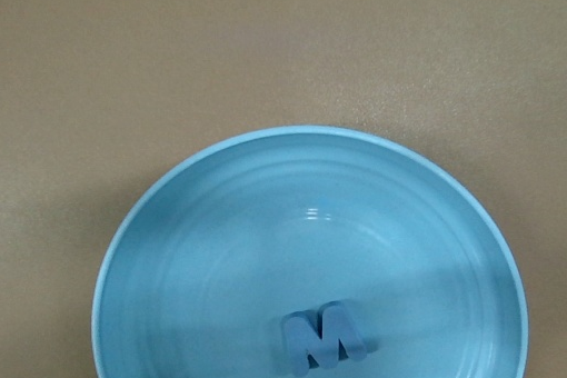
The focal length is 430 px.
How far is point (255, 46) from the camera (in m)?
0.19
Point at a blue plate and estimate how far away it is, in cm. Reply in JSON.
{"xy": [179, 256], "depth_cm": 20.3}
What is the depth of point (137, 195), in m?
0.21
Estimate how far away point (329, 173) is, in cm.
19.3
